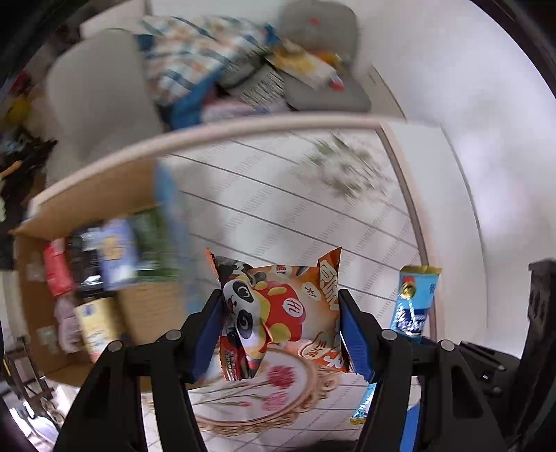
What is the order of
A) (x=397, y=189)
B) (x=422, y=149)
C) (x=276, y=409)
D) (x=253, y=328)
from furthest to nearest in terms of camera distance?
(x=422, y=149), (x=397, y=189), (x=276, y=409), (x=253, y=328)

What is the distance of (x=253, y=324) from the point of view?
3.56 inches

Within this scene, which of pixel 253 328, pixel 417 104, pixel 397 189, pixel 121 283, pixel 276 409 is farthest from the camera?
pixel 417 104

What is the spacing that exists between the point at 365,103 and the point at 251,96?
0.508 m

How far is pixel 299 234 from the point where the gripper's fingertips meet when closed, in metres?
0.197

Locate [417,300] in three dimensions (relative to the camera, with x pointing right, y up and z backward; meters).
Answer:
(0.119, -0.055, -0.151)

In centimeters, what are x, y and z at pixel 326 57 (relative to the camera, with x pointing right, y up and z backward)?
(21.5, 82.7, -70.8)

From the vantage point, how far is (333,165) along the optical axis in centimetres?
35.1

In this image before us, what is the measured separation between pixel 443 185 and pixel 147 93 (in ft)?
2.916

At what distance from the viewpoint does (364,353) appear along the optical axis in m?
0.069

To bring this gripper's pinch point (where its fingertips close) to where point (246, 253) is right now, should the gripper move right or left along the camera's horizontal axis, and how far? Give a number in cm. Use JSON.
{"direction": "left", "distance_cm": 4.7}

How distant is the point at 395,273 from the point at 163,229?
1.230 ft

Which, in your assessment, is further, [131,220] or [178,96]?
[178,96]

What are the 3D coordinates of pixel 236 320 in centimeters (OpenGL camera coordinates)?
(-2.1, -4.0, -9.5)

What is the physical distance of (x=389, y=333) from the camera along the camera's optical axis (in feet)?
0.238

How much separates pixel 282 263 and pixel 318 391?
0.228m

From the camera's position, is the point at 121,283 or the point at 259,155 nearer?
the point at 121,283

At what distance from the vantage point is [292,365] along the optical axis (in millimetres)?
285

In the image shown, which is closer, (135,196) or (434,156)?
(135,196)

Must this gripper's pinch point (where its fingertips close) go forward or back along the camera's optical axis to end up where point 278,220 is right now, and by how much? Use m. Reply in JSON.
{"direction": "forward", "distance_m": 0.189}

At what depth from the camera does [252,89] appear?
2.306 ft

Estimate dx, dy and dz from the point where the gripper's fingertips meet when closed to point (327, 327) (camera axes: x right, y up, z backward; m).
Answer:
(0.024, -0.010, 0.034)

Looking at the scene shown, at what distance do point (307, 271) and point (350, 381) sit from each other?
309mm

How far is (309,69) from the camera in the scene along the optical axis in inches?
26.06

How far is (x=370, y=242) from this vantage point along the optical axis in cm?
33.9

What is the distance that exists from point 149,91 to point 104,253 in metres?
0.557

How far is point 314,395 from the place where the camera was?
0.921ft
